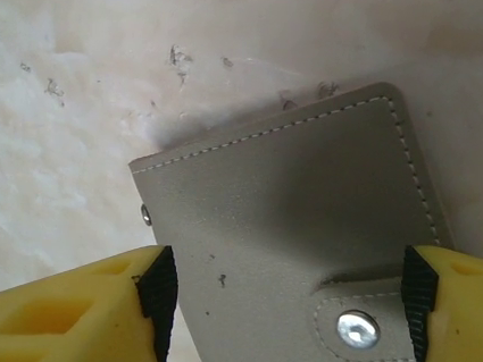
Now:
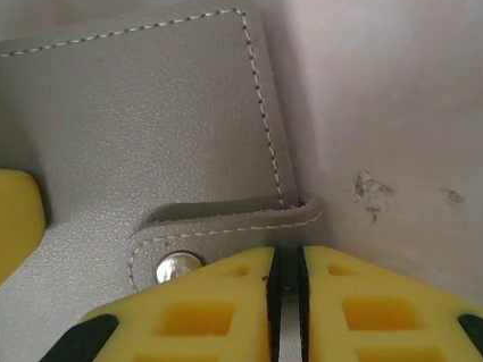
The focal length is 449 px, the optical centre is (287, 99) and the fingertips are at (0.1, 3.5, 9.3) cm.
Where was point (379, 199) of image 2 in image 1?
[184, 66]
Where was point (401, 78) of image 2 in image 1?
out of view
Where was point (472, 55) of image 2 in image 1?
out of view
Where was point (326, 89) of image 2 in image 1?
out of view
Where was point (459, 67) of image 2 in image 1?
out of view
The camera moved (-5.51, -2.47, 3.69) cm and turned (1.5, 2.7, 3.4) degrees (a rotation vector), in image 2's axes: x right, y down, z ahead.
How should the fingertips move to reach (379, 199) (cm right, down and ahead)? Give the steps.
Same point in image 1: (184, 66)
Lens distortion: small
With the camera's turn undone = (184, 66) rotated by (-1.5, -2.7, -3.4) degrees = (160, 84)
Shift in x = 160 - 379 = -219 px
Pixels from centre = 160 - 287 = -127 px
Depth = (focal length * move right - pixels from centre * move ahead) / shift = (449 * (-5.51) - (-127) * 3.69) / (-219) = (-2473.99 - (-468.63)) / (-219) = -2005.36 / (-219) = 9.2 cm
Right of the camera = (x - centre x) * depth / focal length = (379 - 287) * 9.2 / 449 = 1.9 cm
Down from the camera = (y - centre y) * depth / focal length = (199 - 99) * 9.2 / 449 = 2.0 cm
From the fingertips = (right, down, depth) - fingertips = (1.9, 2.0, 9.2) - (0.1, 3.5, 9.3) = (1.8, -1.5, -0.1) cm
Between the fingers? maybe
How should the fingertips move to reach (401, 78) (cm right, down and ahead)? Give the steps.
Same point in image 1: out of view, so can't triangulate
Depth by eye ≈ 8.6 cm
Right of the camera = (x - centre x) * depth / focal length = (401 - 287) * 8.6 / 449 = 2.2 cm
Down from the camera = (y - centre y) * depth / focal length = (78 - 99) * 8.6 / 449 = -0.4 cm
From the fingertips = (right, down, depth) - fingertips = (2.2, -0.4, 8.6) - (0.1, 3.5, 9.3) = (2.1, -3.9, -0.7) cm
Between the fingers? no
